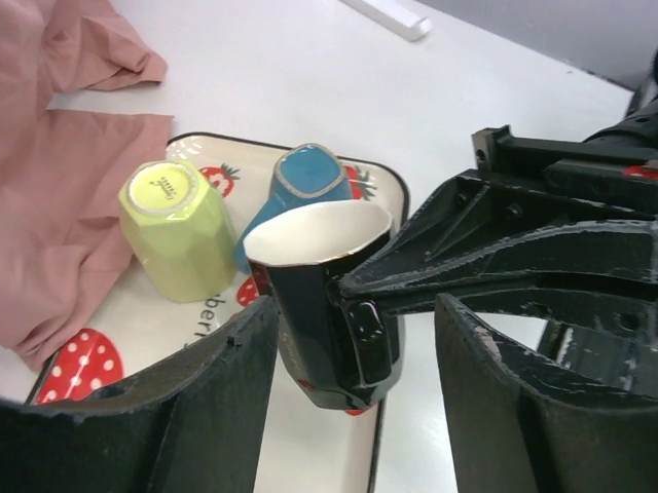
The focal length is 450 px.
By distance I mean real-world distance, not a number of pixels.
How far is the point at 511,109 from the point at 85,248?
1.626 ft

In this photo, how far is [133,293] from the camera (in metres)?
0.404

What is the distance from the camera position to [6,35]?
0.317 meters

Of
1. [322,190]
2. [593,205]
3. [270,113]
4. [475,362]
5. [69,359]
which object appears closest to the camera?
[475,362]

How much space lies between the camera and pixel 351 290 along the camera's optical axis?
0.627ft

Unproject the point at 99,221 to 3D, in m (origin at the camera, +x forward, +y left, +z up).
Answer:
(0.417, 0.207, 0.023)

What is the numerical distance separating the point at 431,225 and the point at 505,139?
0.052 m

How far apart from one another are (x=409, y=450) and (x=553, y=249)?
249 millimetres

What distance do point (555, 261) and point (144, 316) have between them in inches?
13.47

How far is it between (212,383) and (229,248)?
0.989 ft

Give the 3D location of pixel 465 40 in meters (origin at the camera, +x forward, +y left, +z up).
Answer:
(0.610, -0.192, 0.290)

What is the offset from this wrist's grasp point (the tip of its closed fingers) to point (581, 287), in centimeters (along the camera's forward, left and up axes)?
(1.0, -8.6, 0.4)

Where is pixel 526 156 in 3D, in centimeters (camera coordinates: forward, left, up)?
(19.2, -8.8, 4.0)

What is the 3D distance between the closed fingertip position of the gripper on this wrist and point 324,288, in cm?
6.4

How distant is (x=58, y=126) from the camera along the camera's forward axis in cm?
49.6

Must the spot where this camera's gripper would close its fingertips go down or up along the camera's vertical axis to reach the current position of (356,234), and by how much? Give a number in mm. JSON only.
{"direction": "up", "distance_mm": 26}

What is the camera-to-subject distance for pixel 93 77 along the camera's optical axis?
1.721 feet

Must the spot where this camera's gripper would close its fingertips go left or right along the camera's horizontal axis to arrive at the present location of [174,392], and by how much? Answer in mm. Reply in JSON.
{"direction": "left", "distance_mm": 34}

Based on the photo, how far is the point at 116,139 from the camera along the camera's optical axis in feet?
1.587

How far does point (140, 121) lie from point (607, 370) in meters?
0.525

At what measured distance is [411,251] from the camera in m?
0.199

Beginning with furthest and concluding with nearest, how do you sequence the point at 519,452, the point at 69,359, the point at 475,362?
the point at 69,359, the point at 475,362, the point at 519,452

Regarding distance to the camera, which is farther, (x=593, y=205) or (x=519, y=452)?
(x=593, y=205)

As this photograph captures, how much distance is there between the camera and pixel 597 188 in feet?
0.504

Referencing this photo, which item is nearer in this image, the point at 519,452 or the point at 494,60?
the point at 519,452

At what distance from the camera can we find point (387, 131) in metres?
0.515

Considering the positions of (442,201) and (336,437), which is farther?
(336,437)
